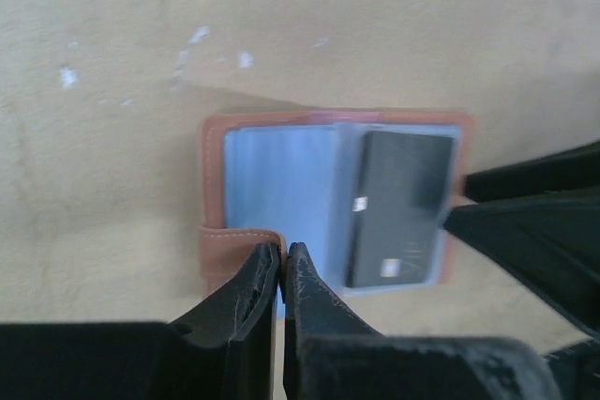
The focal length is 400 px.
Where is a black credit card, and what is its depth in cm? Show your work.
Location: (402, 187)
Endpoints: (389, 284), (409, 133)
Size in pixels = sqrt((409 - 389)^2 + (284 - 133)^2) = 152 px
Physical size ≈ 8.5 cm
Distance = focal length * physical size / size in pixels = 400 * 8.5 / 152 = 22.4 cm
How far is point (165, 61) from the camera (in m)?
0.167
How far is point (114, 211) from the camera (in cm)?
17.7
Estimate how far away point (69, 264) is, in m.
0.176
